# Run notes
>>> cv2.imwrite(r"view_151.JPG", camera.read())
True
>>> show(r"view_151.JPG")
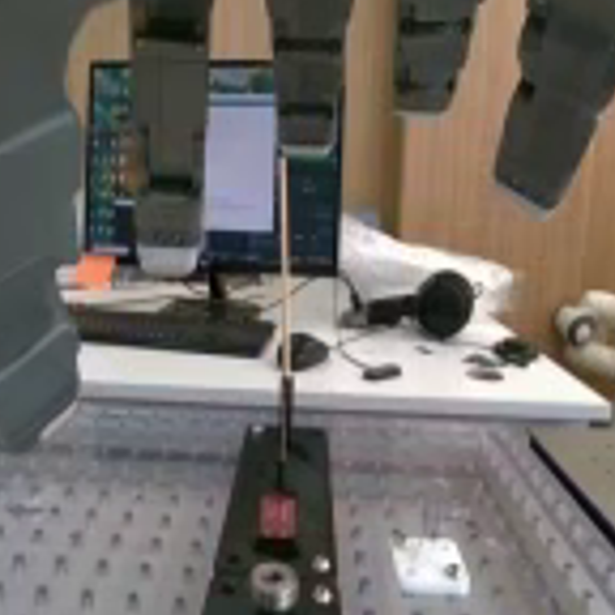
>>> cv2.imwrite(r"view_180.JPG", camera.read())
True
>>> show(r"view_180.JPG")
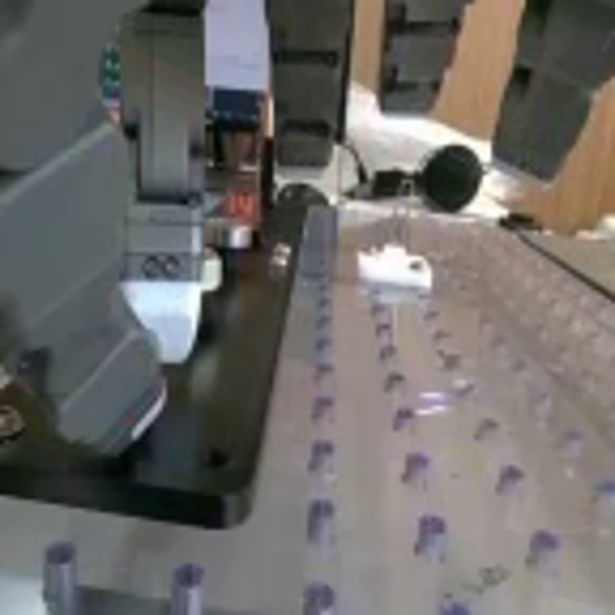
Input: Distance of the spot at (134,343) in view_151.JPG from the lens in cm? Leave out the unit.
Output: 100.8
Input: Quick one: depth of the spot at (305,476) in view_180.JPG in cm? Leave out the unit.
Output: 14.4
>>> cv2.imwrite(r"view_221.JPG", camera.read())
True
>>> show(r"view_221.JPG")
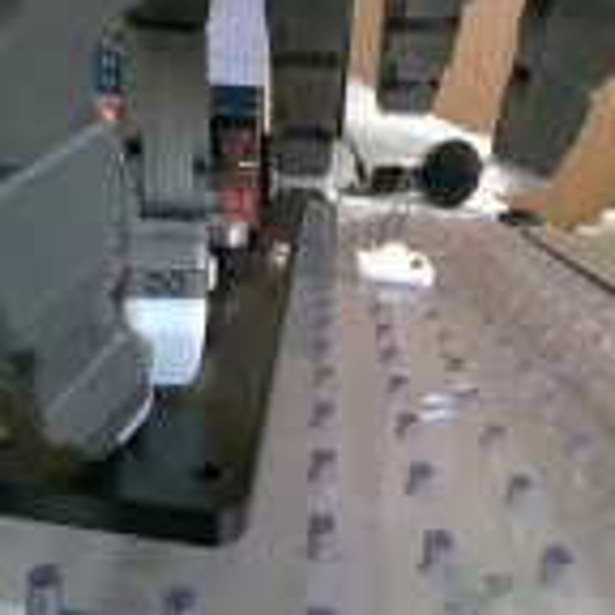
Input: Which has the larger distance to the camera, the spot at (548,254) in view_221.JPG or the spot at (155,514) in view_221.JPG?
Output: spot at (548,254) in view_221.JPG
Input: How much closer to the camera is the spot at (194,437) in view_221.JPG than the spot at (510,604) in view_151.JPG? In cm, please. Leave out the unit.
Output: 18.3
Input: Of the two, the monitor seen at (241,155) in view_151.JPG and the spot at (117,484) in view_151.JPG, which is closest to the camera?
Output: spot at (117,484) in view_151.JPG
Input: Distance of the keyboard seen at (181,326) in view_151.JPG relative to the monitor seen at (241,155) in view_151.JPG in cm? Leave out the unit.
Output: 29.6
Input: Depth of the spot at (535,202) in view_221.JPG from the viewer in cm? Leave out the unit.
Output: 271.5
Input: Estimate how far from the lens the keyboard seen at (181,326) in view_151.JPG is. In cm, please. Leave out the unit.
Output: 108.0
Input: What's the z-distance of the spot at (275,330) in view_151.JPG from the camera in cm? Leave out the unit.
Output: 110.7
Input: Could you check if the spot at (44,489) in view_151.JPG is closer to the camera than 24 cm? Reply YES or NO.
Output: NO.
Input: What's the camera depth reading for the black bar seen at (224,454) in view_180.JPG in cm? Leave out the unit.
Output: 13.2
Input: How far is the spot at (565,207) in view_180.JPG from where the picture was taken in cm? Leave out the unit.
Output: 273.8
